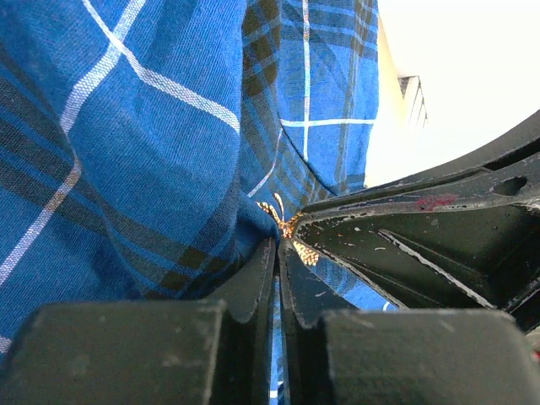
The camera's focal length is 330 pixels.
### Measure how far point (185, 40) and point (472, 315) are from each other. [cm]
8.4 centimetres

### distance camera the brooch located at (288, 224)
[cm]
14.8 centimetres

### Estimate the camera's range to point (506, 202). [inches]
3.8 inches

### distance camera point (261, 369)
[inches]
2.5 inches

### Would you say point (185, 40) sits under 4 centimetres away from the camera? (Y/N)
N

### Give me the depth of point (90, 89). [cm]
6.8 centimetres

